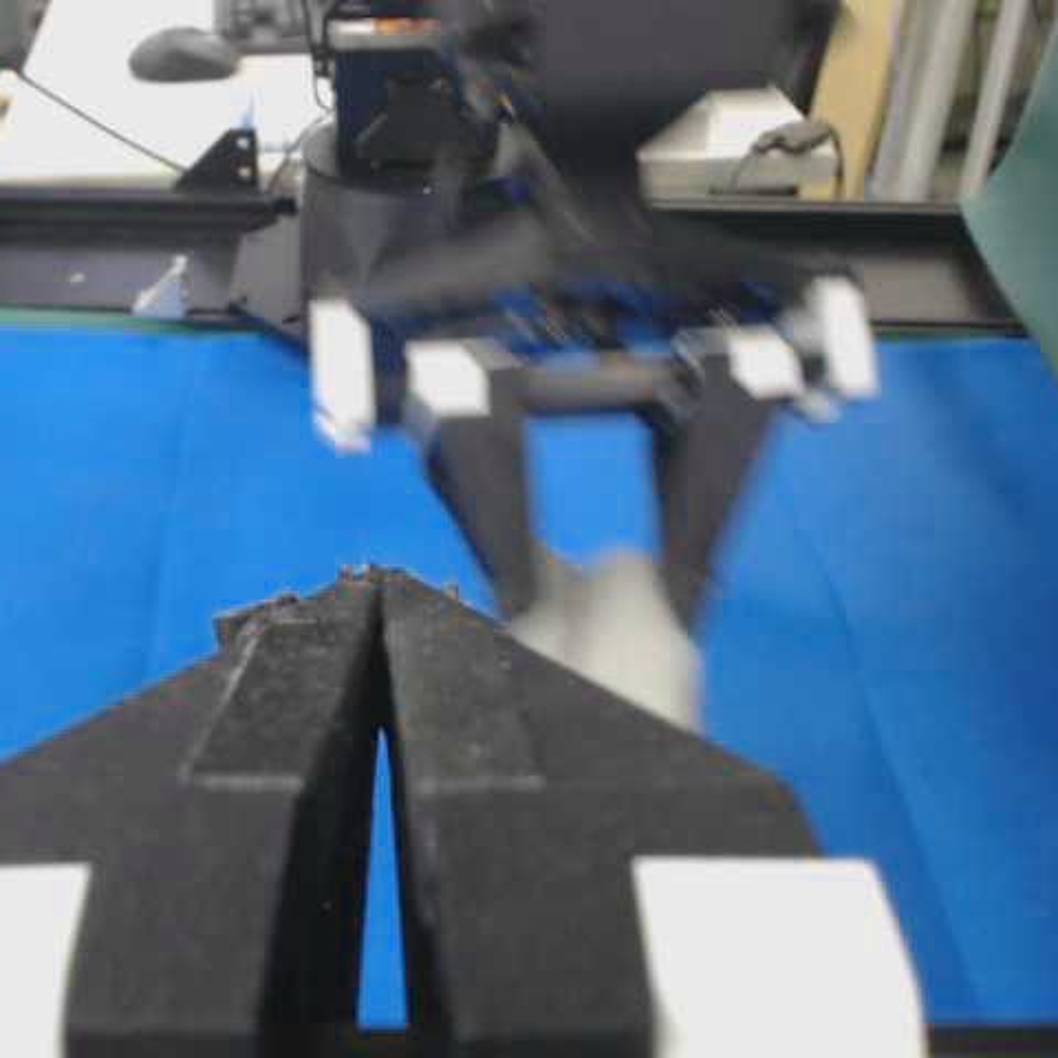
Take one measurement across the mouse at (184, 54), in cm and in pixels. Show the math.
True span ≈ 9.1 cm
Edges: (133, 54), (236, 54)
Span in pixels = 236 − 133 = 103 px
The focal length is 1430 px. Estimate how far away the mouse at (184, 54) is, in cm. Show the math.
Distance = focal length × true span ÷ span in pixels = 1430 × 9.1 ÷ 103 = 126.3 cm
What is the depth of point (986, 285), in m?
0.857
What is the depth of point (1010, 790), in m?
0.522
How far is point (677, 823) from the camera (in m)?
0.077
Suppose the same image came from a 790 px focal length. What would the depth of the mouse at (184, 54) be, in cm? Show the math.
Distance = focal length × true span ÷ span in pixels = 790 × 9.1 ÷ 103 = 69.8 cm
